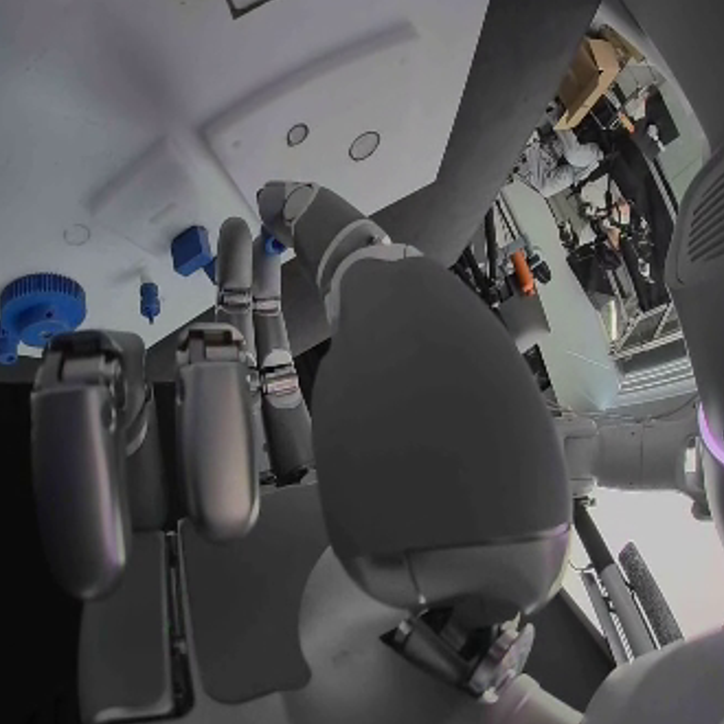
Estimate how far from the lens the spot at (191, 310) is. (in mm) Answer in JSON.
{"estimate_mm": 246}
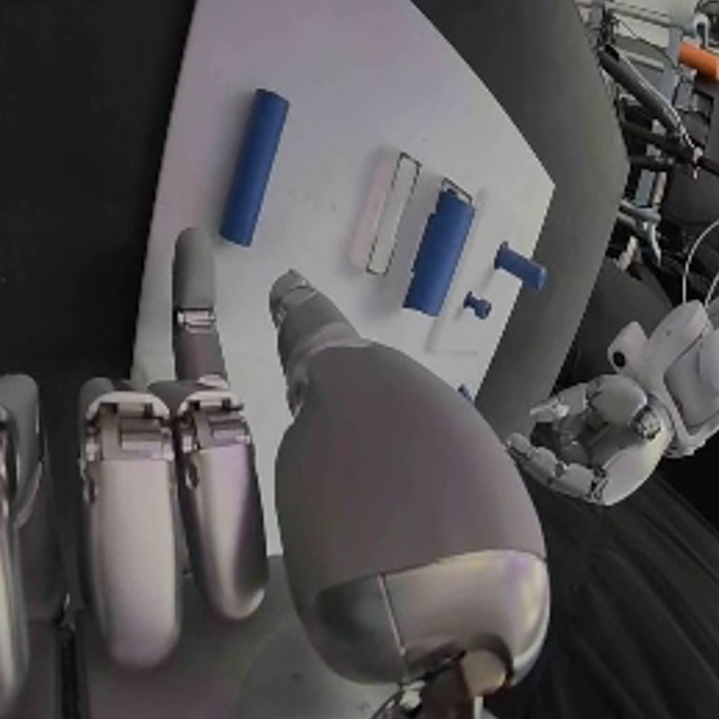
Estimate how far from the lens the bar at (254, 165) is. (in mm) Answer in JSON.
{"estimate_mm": 132}
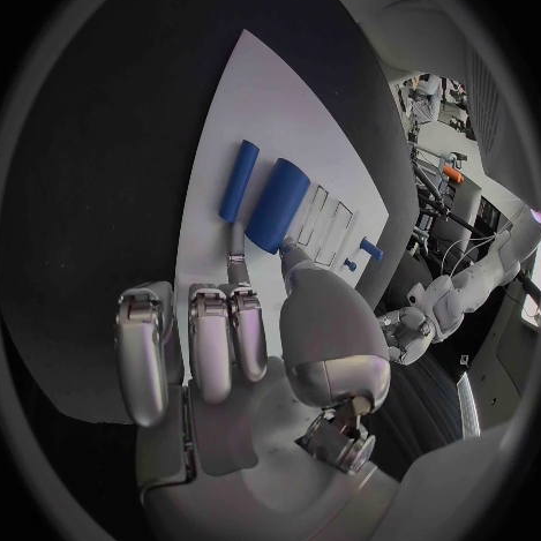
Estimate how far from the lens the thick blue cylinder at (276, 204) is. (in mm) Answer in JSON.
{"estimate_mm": 116}
